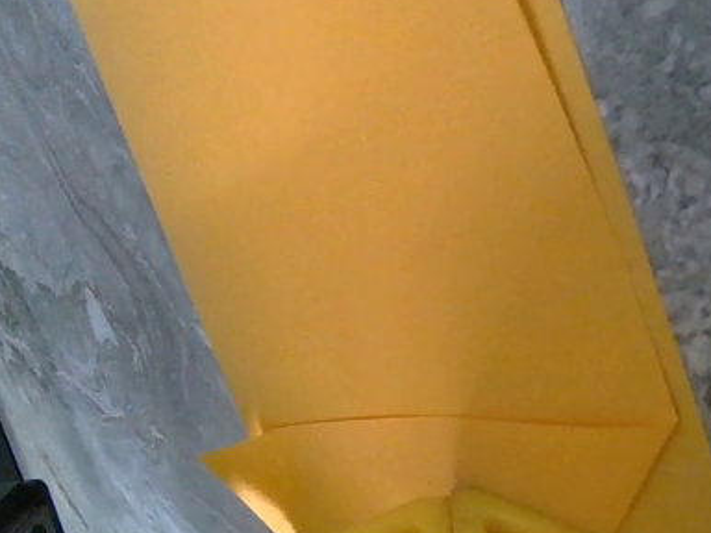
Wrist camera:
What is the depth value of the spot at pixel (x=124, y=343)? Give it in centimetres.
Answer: Roughly 20.1 cm
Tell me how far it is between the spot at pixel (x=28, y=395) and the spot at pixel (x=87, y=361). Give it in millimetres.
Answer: Roughly 150 mm
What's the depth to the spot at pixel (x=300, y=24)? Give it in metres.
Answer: Roughly 0.089 m
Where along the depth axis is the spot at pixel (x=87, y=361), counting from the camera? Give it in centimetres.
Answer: Roughly 24.5 cm
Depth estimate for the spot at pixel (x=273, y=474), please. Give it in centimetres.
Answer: Roughly 14.0 cm
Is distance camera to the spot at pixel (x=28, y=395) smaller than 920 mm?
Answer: Yes
